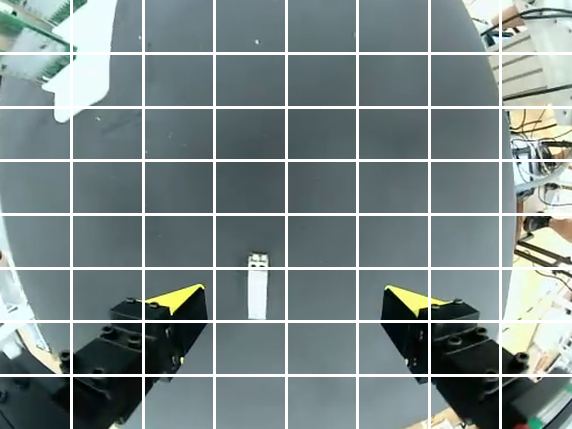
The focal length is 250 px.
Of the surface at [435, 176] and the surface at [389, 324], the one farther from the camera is the surface at [435, 176].
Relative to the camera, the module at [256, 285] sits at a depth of 18 cm.
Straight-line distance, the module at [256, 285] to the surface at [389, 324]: 11 cm.
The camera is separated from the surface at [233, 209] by 17 cm.
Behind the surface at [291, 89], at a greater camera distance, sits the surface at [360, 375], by 4 cm.
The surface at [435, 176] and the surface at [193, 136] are 19 cm apart.
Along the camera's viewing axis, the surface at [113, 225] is 18 cm out.
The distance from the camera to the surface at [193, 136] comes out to 16 cm.
